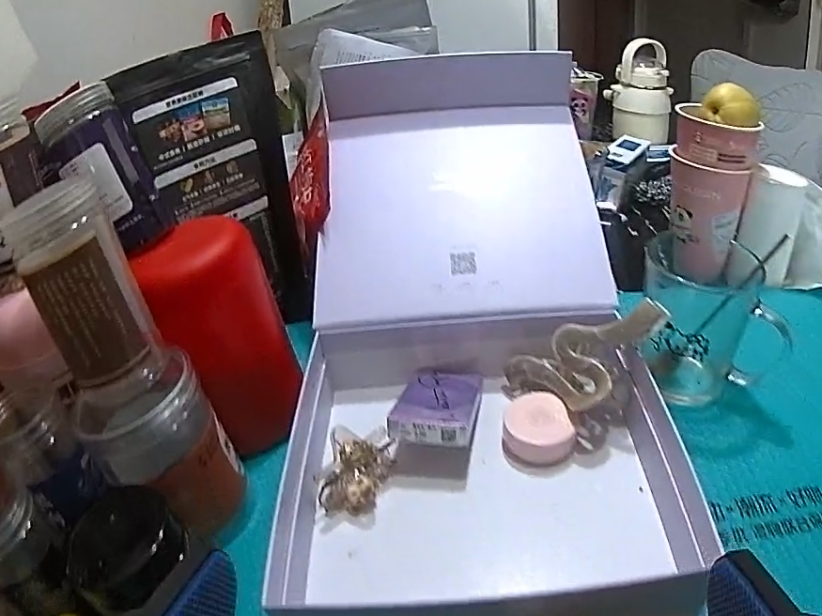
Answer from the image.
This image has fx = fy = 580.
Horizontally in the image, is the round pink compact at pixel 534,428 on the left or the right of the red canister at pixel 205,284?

Right

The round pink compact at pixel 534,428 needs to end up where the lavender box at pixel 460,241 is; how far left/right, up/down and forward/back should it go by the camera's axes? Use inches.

1.9 in left, 5.4 in up, 2.3 in forward

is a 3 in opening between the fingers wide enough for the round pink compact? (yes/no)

Yes

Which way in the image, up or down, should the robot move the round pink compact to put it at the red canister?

Up

